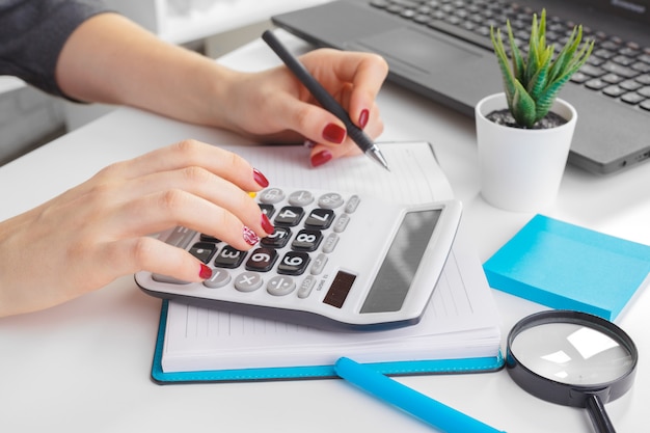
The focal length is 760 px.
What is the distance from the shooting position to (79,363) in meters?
0.50

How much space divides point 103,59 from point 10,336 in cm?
42

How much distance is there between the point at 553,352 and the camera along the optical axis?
49 cm

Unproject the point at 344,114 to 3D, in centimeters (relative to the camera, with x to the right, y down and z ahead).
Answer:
(2, -10, 72)

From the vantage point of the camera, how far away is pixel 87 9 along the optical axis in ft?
2.91

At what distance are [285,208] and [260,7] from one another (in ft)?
3.39

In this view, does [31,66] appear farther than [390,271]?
Yes

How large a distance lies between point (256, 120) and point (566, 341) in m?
0.38

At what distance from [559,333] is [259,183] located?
10.1 inches

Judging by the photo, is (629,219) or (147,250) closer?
(147,250)

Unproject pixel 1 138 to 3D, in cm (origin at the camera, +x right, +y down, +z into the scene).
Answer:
(-72, -17, 170)

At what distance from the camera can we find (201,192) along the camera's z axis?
56 cm

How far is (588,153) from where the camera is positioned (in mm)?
671

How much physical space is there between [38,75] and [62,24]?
0.23ft

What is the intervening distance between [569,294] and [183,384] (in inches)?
10.8

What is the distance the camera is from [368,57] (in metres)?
0.75

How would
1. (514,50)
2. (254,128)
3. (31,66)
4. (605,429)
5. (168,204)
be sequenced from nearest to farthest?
(605,429), (168,204), (514,50), (254,128), (31,66)

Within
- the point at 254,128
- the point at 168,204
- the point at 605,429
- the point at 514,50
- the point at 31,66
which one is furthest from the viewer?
the point at 31,66

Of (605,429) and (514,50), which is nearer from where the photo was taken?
(605,429)

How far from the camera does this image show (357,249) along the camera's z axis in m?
0.55

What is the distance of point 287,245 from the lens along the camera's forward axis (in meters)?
0.56

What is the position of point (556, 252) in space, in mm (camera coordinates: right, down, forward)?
(179, 28, 590)

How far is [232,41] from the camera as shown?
5.45 feet
